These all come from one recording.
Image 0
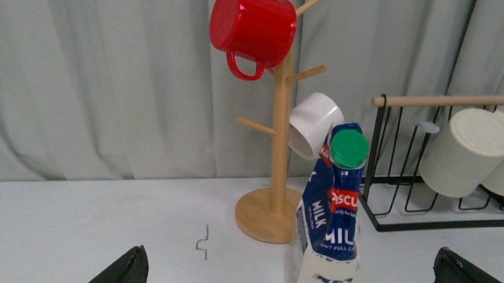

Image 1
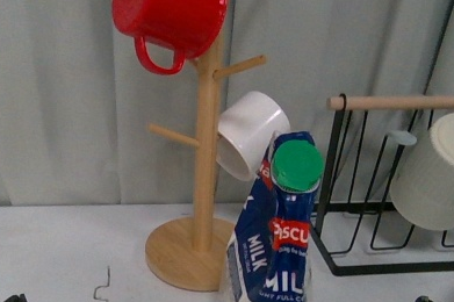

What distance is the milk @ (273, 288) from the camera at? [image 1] approximately 29.2 cm
